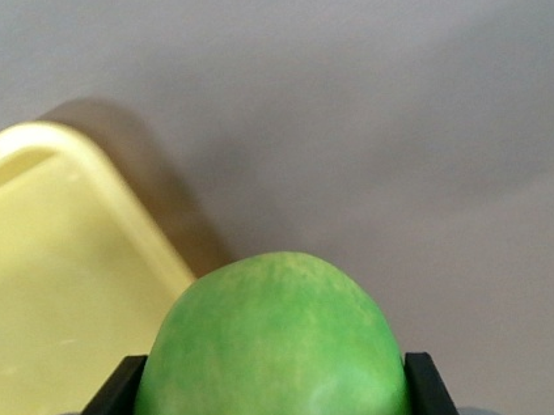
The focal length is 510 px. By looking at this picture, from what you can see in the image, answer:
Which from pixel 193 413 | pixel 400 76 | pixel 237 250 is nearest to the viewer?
pixel 193 413

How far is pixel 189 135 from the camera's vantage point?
28.7 centimetres

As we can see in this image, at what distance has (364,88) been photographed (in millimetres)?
270

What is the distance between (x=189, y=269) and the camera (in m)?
0.323

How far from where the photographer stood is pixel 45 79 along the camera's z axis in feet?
0.913

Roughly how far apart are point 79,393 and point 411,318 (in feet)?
0.774

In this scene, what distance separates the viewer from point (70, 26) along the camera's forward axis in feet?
0.872

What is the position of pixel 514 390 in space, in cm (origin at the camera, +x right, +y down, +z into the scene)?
(16.7, 12.9, 35.0)

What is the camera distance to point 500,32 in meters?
0.253

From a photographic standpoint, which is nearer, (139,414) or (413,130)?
(139,414)

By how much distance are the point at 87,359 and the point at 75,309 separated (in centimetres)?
4.0

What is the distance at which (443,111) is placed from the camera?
0.893 feet

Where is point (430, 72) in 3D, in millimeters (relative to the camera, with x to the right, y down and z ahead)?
(82, -72, 264)

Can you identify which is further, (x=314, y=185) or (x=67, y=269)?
(x=67, y=269)

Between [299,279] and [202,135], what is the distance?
0.530ft

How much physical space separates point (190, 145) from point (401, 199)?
4.96 inches

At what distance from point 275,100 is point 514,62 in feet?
0.425

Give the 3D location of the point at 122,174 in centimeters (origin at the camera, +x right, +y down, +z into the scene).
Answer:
(-8.9, -1.9, 29.9)

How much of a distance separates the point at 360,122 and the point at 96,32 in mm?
148

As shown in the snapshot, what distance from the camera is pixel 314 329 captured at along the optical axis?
130 mm

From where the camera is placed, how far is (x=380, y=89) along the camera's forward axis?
0.884ft

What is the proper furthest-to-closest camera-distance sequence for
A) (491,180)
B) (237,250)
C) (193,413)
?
1. (237,250)
2. (491,180)
3. (193,413)
